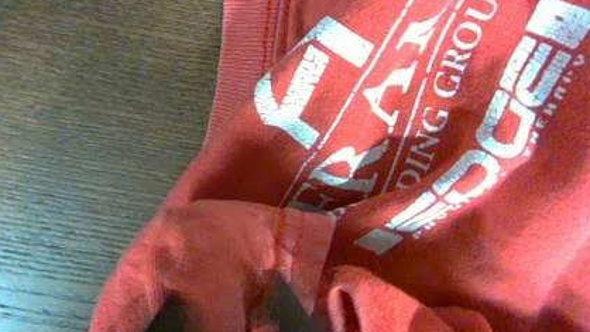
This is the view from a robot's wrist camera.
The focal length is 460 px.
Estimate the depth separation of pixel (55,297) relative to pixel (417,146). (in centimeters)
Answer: around 2.4 cm
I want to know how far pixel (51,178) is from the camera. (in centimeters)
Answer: around 16.2 cm
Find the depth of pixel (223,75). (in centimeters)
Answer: around 15.6 cm
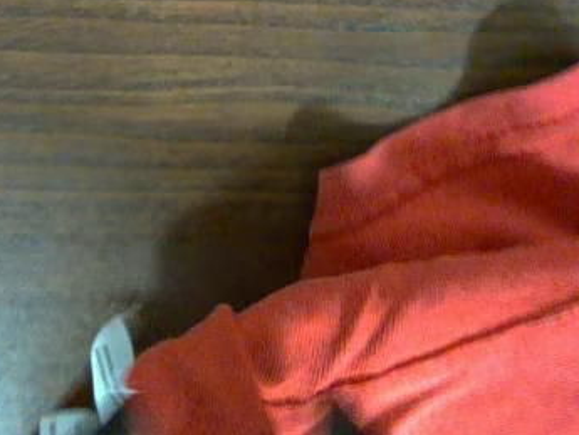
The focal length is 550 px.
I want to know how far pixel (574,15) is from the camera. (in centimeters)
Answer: around 13.3 cm
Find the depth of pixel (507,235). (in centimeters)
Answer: around 12.8 cm
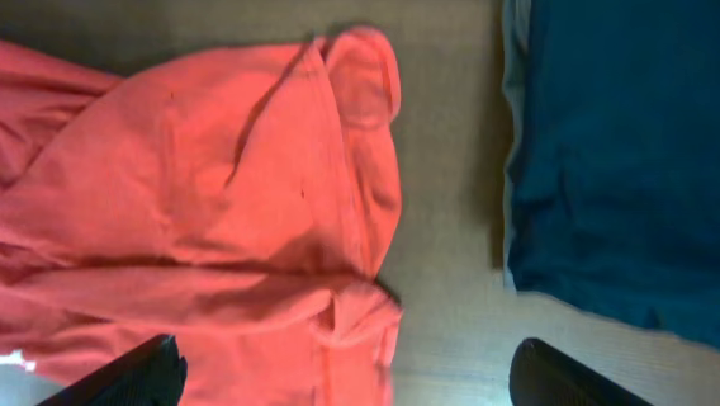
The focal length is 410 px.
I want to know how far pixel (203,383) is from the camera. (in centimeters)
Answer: around 32.1 cm
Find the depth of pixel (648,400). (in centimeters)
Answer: around 31.3 cm
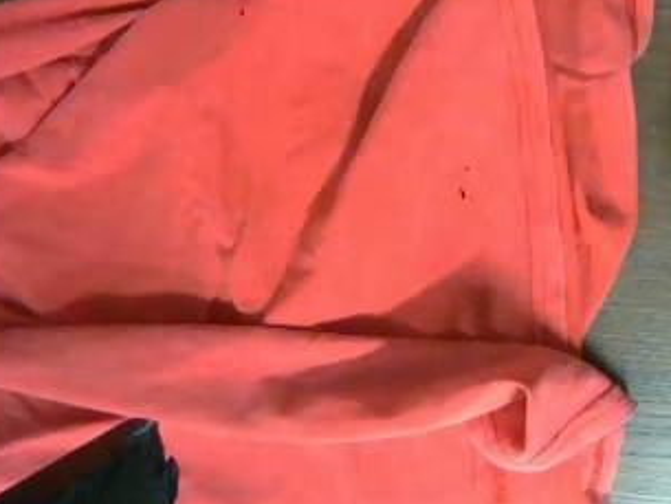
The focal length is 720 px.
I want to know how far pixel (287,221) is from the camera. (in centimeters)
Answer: around 33.5 cm
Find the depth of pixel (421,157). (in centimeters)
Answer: around 30.6 cm
